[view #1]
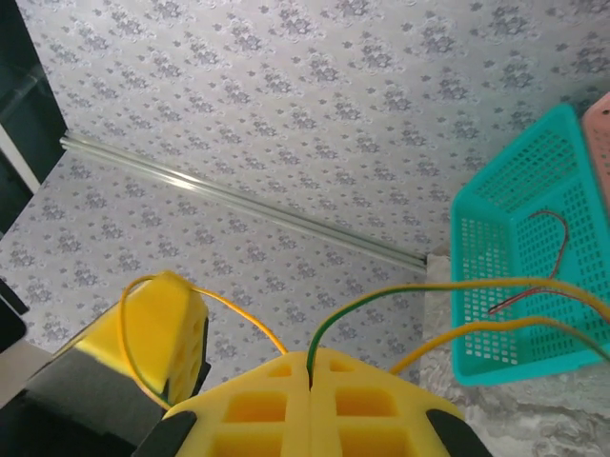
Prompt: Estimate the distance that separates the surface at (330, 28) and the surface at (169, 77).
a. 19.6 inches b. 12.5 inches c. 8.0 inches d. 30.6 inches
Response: b

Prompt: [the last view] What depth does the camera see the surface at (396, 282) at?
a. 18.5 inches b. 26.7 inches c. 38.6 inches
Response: c

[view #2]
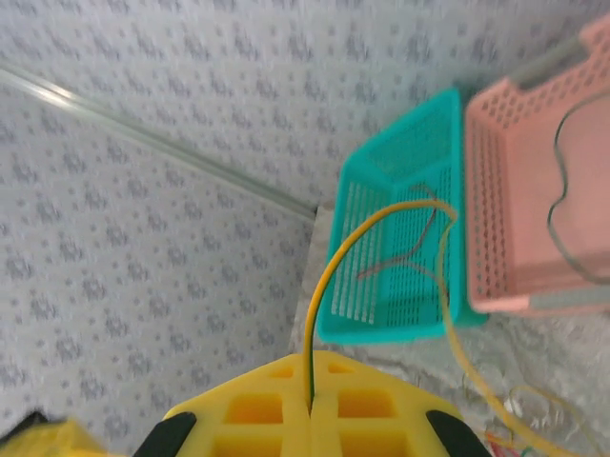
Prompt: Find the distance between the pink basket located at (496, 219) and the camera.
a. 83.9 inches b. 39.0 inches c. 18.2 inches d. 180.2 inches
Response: c

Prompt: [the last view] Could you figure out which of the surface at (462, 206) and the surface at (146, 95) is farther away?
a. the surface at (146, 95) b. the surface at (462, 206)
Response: a

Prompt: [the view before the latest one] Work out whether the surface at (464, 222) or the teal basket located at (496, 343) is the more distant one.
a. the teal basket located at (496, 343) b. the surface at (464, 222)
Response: b

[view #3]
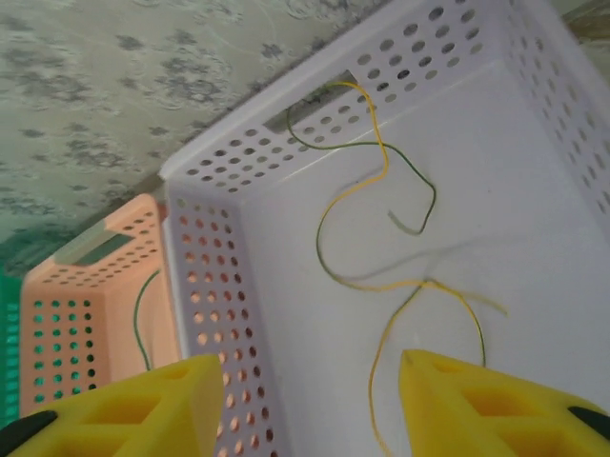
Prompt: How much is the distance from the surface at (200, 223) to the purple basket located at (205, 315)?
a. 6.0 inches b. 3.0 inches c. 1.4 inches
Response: b

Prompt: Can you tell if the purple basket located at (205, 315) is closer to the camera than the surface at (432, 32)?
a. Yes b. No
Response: b

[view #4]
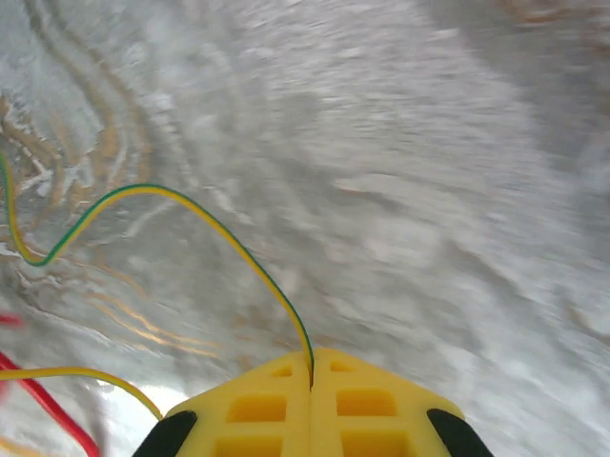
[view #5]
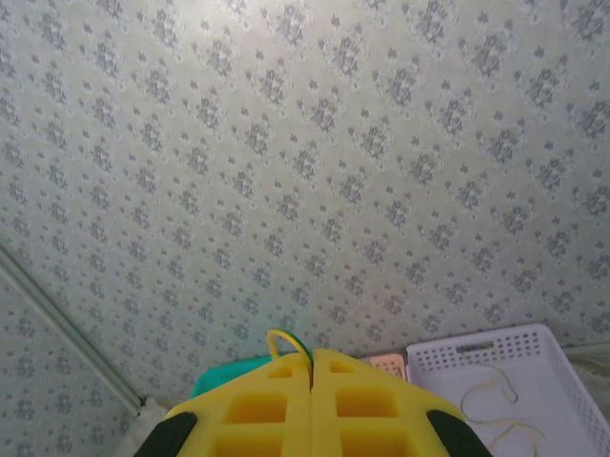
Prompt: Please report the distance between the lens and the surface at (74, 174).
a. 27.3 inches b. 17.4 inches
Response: a

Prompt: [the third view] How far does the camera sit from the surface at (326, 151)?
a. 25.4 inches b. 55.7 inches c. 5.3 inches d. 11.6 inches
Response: d

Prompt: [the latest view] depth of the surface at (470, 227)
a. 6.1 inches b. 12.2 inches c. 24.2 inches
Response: c

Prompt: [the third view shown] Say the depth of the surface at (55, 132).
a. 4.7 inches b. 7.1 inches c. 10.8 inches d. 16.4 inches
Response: c

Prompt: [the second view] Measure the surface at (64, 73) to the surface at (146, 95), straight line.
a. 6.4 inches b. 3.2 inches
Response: a

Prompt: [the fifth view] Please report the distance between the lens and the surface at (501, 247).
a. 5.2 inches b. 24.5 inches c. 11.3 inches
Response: b

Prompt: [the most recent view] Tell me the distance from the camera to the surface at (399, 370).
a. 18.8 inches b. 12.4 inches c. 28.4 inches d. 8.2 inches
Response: c

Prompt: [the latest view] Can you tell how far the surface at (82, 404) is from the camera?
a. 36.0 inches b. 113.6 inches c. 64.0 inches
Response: a

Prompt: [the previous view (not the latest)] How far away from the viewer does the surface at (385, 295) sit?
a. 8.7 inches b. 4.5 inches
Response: b

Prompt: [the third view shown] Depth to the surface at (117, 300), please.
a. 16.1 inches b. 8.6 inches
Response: a

